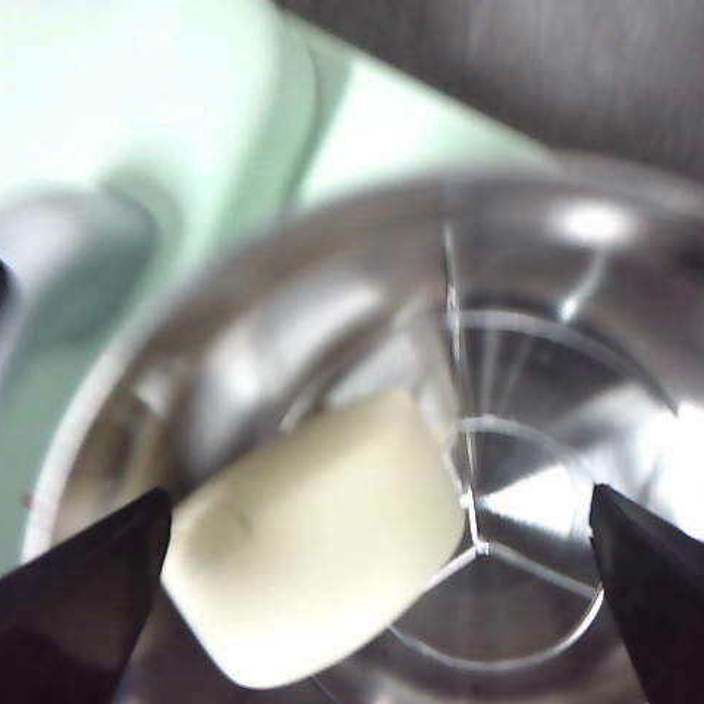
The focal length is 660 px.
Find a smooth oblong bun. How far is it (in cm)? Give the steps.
Pixel: (316, 537)
Edge pixels: (261, 446), (376, 635)
Size in pixels = √((376 − 261)² + (635 − 446)²) = 221 px
Real size ≈ 4.2 cm
Distance = focal length × real size ÷ size in pixels = 660 × 4.2 ÷ 221 = 12.5 cm
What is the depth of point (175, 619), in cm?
13.9
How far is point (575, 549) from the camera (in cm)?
16.0
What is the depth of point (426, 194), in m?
0.104
